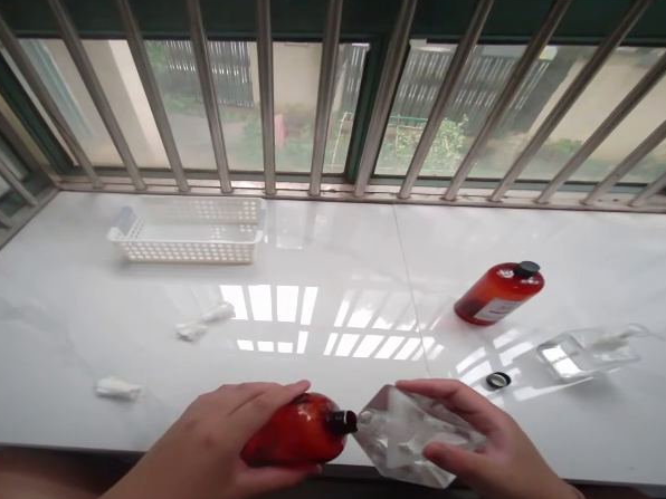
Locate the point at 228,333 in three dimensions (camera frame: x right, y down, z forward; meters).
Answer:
(-0.476, 0.506, 1.460)

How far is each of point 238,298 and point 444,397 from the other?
3.576 ft

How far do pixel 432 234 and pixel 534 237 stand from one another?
0.241 meters

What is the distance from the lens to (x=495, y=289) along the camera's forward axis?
1.682 feet

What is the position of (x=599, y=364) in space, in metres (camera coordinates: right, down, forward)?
(0.349, 0.205, 0.479)

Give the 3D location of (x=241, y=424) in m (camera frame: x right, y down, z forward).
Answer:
(-0.069, 0.175, 0.228)

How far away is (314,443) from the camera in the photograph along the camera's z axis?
24.0 cm

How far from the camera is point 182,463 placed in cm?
20.4

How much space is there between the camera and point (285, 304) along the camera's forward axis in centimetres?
121.7

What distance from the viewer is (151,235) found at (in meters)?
0.694

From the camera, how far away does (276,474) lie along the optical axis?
22.9 cm

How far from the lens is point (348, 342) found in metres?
2.010

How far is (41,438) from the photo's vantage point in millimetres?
354

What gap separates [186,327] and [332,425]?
1.065 feet

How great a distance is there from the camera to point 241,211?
696 mm
